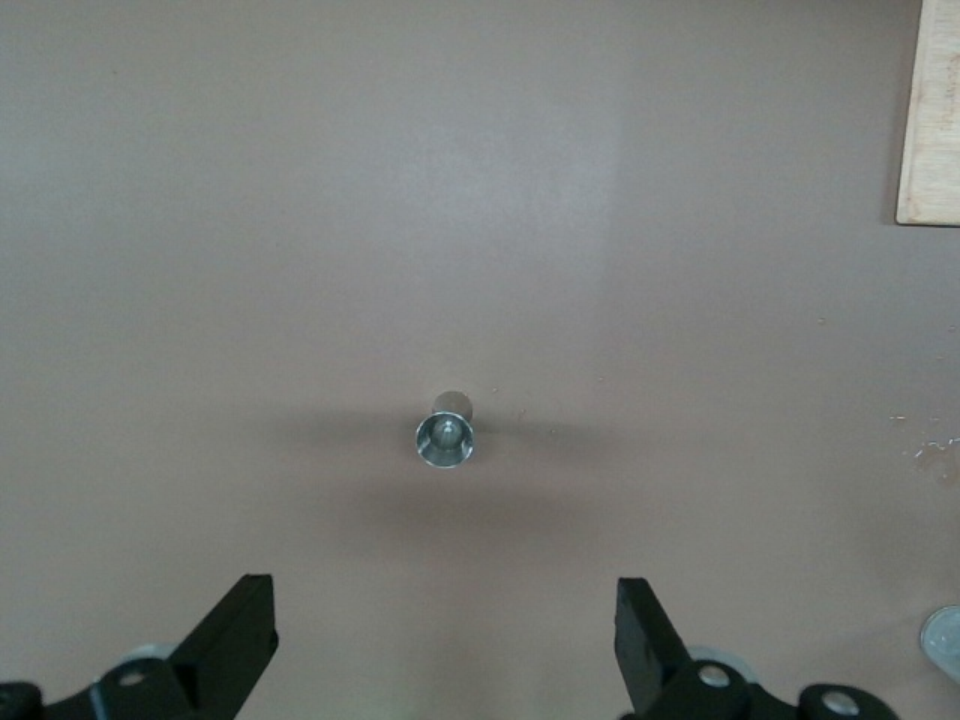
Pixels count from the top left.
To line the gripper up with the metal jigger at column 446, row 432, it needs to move 2.4cm to the left.
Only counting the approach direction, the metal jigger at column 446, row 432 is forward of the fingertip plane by 32.9cm.
